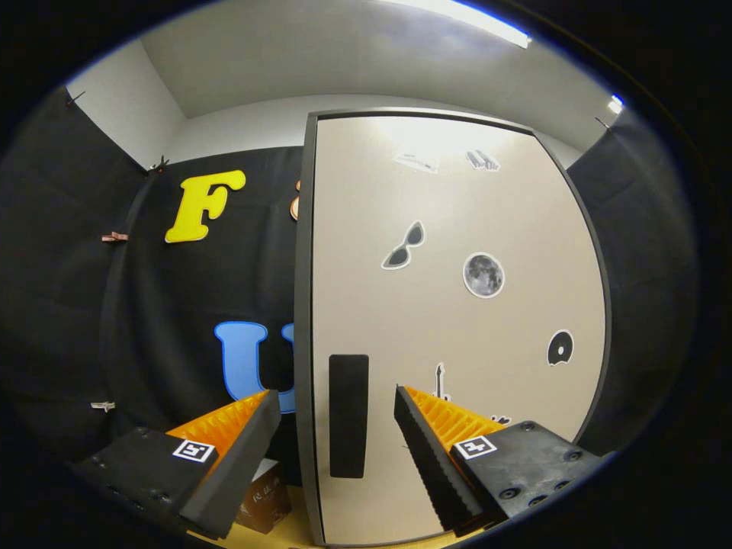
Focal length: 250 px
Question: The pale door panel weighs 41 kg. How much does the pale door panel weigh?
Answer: The pale door panel weighs 41 kg.

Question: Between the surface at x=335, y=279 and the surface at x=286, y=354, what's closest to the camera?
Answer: surface at x=335, y=279

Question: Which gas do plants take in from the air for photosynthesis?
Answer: Carbon dioxide

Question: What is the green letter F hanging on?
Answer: The F is yellow, and it's on black fabric.

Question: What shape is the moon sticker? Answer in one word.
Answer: Round

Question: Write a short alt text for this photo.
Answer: A two-fingered gripper faces a pale door covered in stickers, with colourful letters on a black curtain behind it.

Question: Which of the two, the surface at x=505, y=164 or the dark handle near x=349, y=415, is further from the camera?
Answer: surface at x=505, y=164

